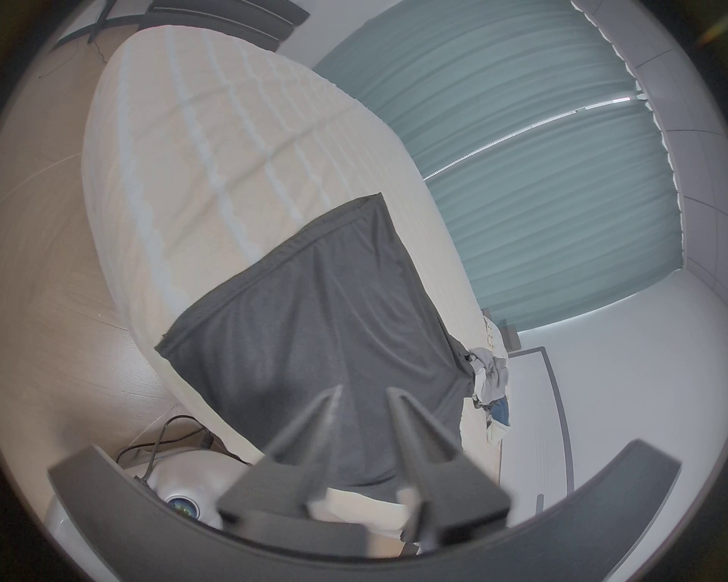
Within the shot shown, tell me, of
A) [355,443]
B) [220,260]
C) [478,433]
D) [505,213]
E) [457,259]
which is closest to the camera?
[220,260]

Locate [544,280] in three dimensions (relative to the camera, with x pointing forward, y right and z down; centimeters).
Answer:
(138.4, 163.7, -10.0)

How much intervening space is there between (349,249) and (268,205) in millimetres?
122

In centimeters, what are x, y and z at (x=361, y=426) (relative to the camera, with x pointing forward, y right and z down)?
(19.8, -0.3, 15.5)

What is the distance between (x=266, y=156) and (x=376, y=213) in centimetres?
22.1

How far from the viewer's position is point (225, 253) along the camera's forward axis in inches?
5.61

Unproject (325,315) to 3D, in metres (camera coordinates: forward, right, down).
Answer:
(0.204, -0.040, 0.025)

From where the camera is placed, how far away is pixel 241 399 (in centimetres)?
12.3

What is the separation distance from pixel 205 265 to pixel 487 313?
7.125 ft

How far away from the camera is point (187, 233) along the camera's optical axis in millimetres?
119

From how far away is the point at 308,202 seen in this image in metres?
0.238

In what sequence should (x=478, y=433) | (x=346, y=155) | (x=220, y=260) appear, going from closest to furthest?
(x=220, y=260) → (x=346, y=155) → (x=478, y=433)

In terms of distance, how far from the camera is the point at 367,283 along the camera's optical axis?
282 mm

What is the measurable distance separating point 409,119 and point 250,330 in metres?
1.871

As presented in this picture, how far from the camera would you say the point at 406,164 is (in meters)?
0.874

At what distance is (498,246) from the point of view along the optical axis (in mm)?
1453

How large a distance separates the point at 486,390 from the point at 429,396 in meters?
0.408

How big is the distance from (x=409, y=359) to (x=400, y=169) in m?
0.747

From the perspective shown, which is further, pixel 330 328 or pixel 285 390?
pixel 330 328

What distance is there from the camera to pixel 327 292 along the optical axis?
0.704ft

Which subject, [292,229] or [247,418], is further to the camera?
[292,229]

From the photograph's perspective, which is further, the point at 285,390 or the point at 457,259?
the point at 457,259

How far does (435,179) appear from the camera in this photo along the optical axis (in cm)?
142.6
